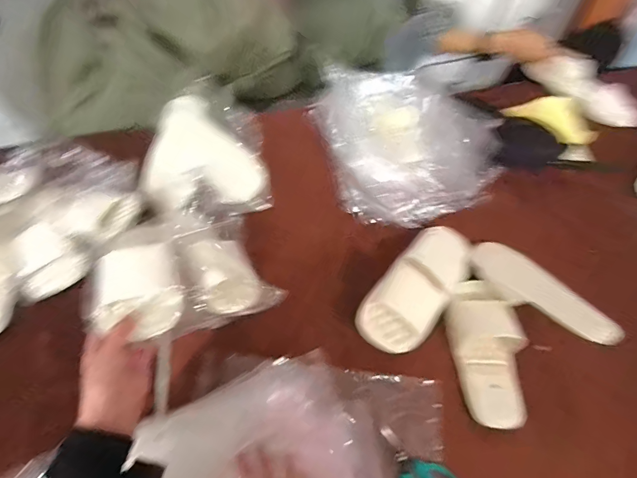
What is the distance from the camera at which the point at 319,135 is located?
31.05 inches

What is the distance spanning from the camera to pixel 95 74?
1295 mm

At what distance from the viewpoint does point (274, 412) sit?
51.7 cm

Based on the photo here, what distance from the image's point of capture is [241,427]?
50.3cm

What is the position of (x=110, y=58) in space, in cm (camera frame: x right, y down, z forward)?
(-81.3, -70.9, 130.0)

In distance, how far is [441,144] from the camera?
76.8 centimetres

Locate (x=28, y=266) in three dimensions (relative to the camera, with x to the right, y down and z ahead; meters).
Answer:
(-0.515, 0.047, 0.601)

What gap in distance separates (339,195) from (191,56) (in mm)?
1153

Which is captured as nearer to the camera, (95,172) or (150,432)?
(150,432)

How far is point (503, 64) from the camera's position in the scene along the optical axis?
1.040 metres

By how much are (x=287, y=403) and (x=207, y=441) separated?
0.394 ft

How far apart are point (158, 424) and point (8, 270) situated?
41.2 cm

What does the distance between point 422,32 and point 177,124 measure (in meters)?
0.764

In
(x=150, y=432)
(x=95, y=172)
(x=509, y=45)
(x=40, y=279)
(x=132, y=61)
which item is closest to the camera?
(x=150, y=432)

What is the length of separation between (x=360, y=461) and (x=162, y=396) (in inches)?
11.91

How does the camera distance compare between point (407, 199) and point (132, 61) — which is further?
point (132, 61)

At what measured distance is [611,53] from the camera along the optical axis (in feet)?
3.221

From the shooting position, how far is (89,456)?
0.354m

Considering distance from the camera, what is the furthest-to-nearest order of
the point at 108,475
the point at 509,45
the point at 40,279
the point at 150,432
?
the point at 509,45
the point at 40,279
the point at 150,432
the point at 108,475

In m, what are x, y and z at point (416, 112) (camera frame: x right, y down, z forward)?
(0.241, -0.312, 0.830)

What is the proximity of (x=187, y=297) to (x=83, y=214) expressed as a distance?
0.316 metres

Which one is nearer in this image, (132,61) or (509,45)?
(509,45)

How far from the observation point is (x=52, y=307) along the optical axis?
0.598 meters
